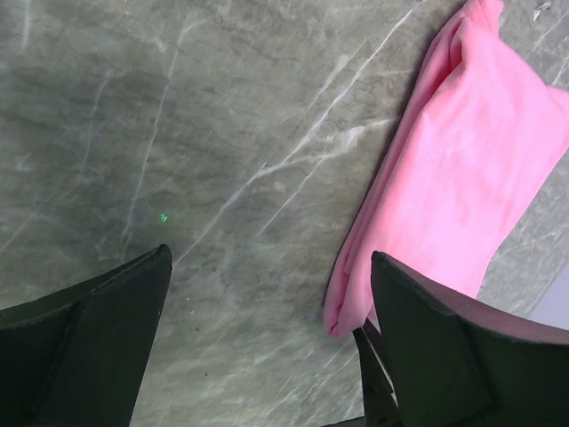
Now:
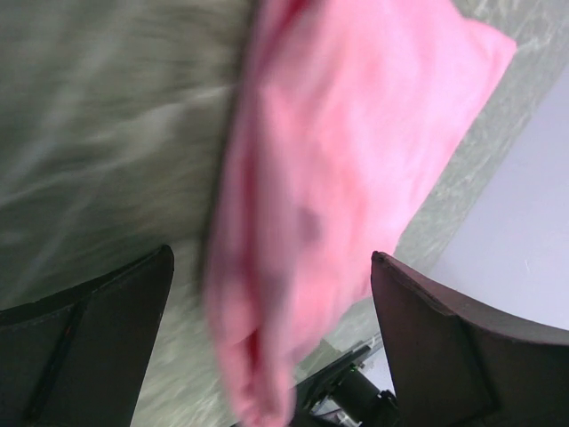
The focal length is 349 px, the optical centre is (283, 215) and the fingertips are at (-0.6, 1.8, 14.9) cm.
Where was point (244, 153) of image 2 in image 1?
[394, 153]
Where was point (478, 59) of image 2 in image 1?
[557, 112]
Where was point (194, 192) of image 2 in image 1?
[358, 184]
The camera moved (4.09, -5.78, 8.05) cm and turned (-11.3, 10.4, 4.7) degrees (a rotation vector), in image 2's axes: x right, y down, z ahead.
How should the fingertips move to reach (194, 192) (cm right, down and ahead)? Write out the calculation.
Match in image 1: (358, 184)
Lens distortion: small
With the camera's turn undone = (358, 184) rotated by (11.3, -10.4, -4.7) degrees = (289, 110)
Parallax in x = 289 - 194 = 95 px
Pixels from centre = 289 - 283 = 6 px
Depth = (focal length × move right - pixels from centre × move ahead) / parallax = (349 × 4.09 - 6 × 8.05) / 95 = (1427.41 - 48.3) / 95 = 1379.11 / 95 = 14.5 cm
Right of the camera = (x - centre x) × depth / focal length = (194 - 283) × 14.5 / 349 = -3.7 cm
Down from the camera = (y - centre y) × depth / focal length = (192 - 215) × 14.5 / 349 = -1.0 cm
Offset = (right, down, depth) - fingertips = (-3.7, -1.0, 14.5) - (-0.6, 1.8, 14.9) = (-3.1, -2.8, -0.4) cm
Between the fingers? no
